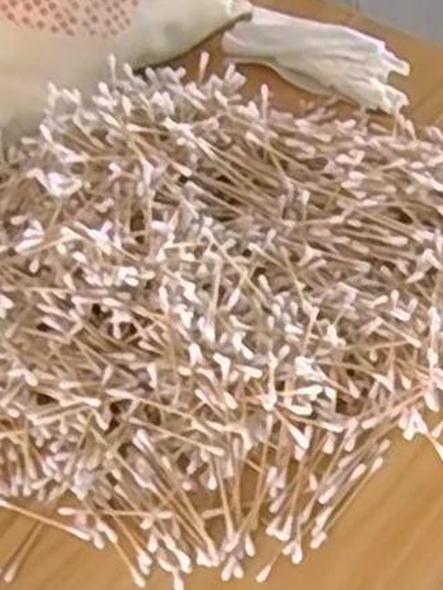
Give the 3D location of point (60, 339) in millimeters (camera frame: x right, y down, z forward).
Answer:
(-104, 30, 618)

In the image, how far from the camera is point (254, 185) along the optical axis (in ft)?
2.333

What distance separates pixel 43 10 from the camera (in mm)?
740

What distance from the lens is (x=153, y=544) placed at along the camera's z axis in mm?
548

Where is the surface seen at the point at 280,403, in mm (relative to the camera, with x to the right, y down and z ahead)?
(37, 68, 571)

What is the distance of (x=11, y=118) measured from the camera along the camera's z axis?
0.760 meters

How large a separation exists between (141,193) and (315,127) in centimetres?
15.2

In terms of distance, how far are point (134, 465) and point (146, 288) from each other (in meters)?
0.124

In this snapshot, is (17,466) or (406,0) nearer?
(17,466)

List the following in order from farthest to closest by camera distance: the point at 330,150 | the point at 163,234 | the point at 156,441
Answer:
the point at 330,150 > the point at 163,234 > the point at 156,441

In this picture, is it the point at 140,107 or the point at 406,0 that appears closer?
the point at 140,107

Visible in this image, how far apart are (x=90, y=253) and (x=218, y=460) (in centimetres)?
16.2

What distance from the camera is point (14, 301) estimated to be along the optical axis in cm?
62.9

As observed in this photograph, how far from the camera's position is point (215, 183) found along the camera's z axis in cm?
71.0

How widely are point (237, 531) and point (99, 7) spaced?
43.1cm

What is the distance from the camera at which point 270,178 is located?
715 millimetres

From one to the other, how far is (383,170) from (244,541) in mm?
298

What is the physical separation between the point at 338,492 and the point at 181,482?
0.318 feet

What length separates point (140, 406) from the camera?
1.951 feet

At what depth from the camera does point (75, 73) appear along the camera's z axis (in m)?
0.761

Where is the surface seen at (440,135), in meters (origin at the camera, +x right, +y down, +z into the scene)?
(0.176, -0.127, 0.742)

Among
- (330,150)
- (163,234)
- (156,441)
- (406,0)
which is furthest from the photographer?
(406,0)
